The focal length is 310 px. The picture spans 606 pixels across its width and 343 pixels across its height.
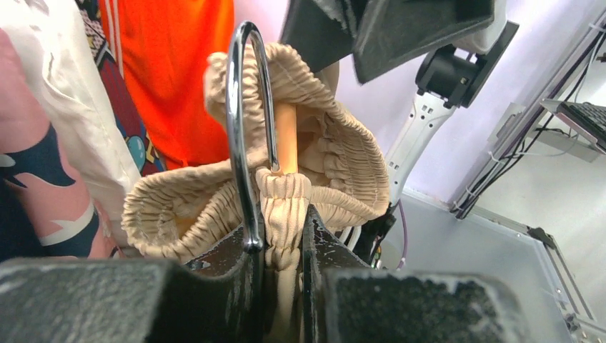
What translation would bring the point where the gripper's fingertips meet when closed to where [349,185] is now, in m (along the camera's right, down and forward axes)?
(0.036, -0.010, 0.044)

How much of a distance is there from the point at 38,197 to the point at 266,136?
0.18 metres

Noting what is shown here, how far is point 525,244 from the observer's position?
0.81 meters

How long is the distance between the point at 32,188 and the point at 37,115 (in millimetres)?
50

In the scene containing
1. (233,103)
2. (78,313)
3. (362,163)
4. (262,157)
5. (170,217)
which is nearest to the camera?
(78,313)

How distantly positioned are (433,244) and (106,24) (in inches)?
31.88

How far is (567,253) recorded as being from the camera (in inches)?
39.07

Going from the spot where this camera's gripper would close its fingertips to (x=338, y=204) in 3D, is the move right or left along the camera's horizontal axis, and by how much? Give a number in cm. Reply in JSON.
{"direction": "right", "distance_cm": 2.6}

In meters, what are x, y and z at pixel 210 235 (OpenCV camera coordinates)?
(-0.044, 0.030, 0.147)

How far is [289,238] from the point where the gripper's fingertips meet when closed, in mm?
46

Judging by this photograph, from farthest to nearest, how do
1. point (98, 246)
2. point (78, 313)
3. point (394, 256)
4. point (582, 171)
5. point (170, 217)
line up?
point (582, 171) → point (394, 256) → point (98, 246) → point (170, 217) → point (78, 313)

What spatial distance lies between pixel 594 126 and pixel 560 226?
1.938 ft

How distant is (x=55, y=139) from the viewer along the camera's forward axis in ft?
0.69

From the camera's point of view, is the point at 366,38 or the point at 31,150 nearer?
the point at 366,38

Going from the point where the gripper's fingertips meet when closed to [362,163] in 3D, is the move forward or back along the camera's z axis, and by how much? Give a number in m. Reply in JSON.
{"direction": "forward", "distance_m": 0.037}

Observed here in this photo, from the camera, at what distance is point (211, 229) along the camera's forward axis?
0.15 meters

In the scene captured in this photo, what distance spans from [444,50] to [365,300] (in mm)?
516

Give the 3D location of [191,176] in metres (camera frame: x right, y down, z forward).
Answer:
(-0.054, 0.002, 0.151)

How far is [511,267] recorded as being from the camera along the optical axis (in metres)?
0.72

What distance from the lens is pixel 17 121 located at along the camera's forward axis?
0.19 meters

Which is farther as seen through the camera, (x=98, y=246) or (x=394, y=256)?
(x=394, y=256)

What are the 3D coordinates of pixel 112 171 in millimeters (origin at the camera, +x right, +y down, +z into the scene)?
(-167, -1, 270)

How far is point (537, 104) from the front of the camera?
63.8cm

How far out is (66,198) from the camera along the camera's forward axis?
0.746ft

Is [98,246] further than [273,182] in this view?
Yes

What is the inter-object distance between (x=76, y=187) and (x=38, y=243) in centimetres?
4.7

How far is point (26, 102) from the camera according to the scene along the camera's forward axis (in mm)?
192
